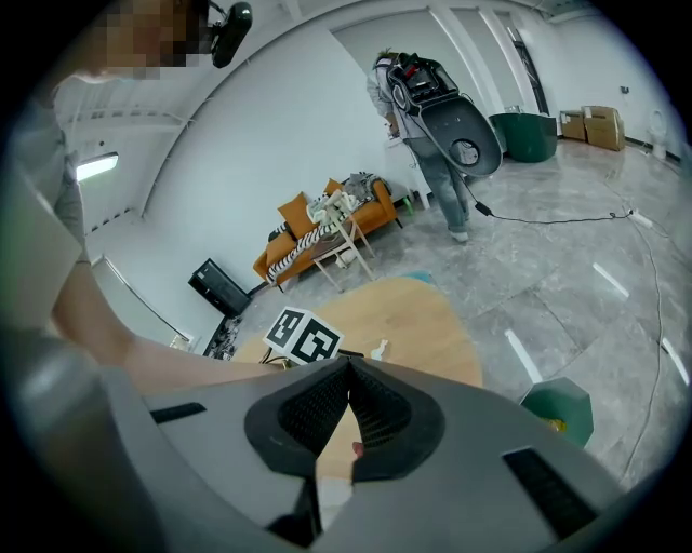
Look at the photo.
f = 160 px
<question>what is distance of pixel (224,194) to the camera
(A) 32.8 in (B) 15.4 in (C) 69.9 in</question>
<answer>(C) 69.9 in</answer>
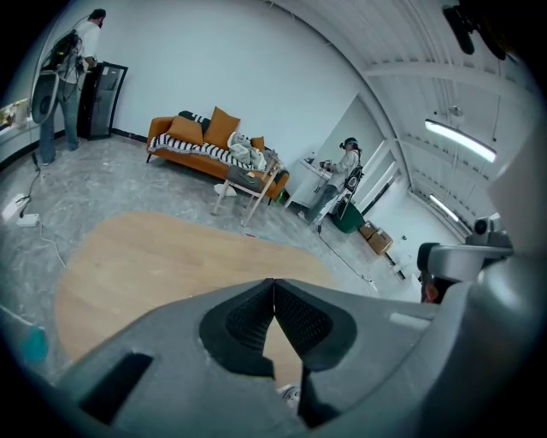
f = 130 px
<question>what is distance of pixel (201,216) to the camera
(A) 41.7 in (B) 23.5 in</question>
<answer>(A) 41.7 in</answer>
